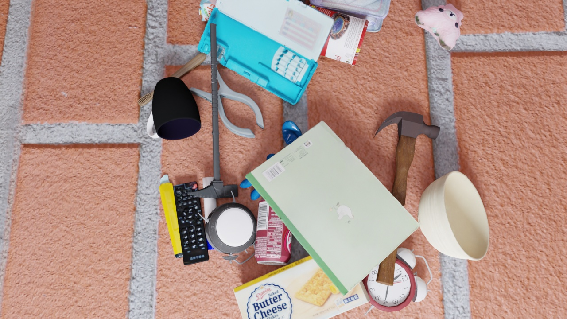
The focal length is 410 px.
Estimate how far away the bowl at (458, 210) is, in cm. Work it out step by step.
Edges: (457, 171), (457, 258)
True size across the view ≈ 15.1 cm
Size in pixels = 258 - 171 = 87 px
Distance = focal length · true size / size in pixels = 410 · 15.1 / 87 = 71.2 cm
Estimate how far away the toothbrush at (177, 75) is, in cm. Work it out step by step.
Edges: (139, 104), (205, 54)
True size across the view ≈ 16.7 cm
Size in pixels = √((205 - 139)² + (104 - 54)²) = 83 px
Distance = focal length · true size / size in pixels = 410 · 16.7 / 83 = 82.5 cm
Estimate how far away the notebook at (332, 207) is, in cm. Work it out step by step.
Edges: (285, 146), (383, 260)
True size across the view ≈ 25.3 cm
Size in pixels = √((383 - 285)² + (260 - 146)²) = 150 px
Distance = focal length · true size / size in pixels = 410 · 25.3 / 150 = 69.2 cm
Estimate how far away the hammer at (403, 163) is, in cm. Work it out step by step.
Edges: (424, 122), (376, 281)
True size across the view ≈ 29.6 cm
Size in pixels = √((424 - 376)² + (281 - 122)²) = 166 px
Distance = focal length · true size / size in pixels = 410 · 29.6 / 166 = 73.1 cm
